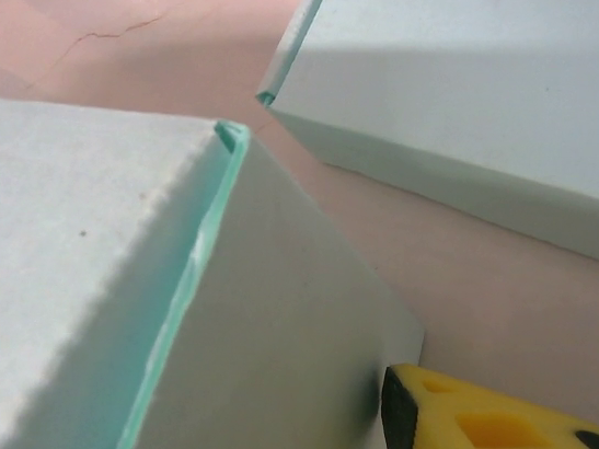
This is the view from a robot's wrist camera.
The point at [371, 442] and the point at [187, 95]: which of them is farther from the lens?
That would be the point at [187, 95].
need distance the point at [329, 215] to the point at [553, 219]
The distance is about 0.071 m.
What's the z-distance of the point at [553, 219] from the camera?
Roughly 0.097 m from the viewpoint.
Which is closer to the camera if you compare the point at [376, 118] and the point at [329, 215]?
The point at [376, 118] is closest.
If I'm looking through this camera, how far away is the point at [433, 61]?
Approximately 0.100 m.
